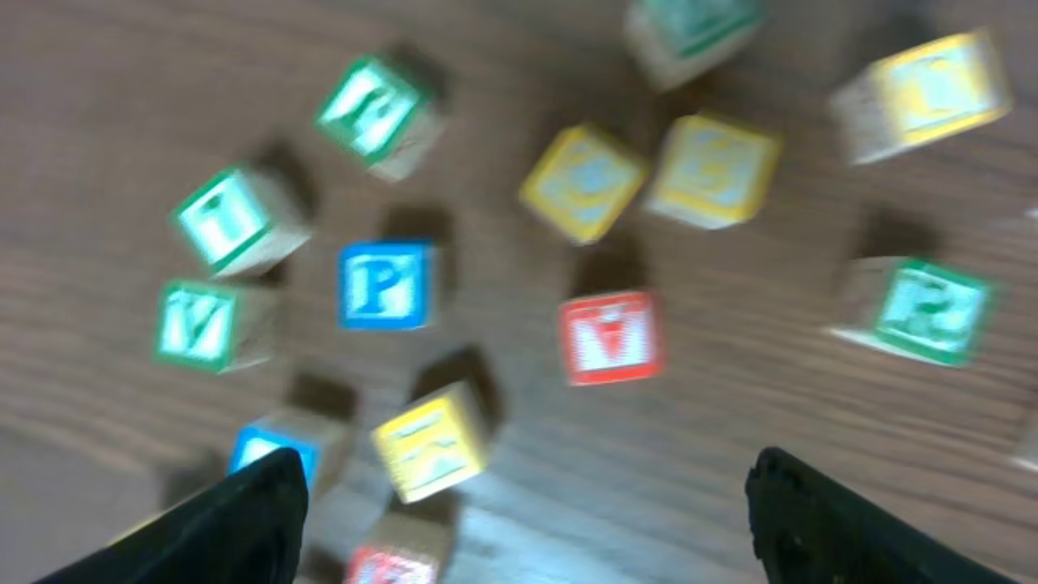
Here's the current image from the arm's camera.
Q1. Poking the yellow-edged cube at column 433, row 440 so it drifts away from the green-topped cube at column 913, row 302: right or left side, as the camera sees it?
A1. Right.

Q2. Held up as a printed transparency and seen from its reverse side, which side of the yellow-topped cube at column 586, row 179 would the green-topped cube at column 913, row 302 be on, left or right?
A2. Left.

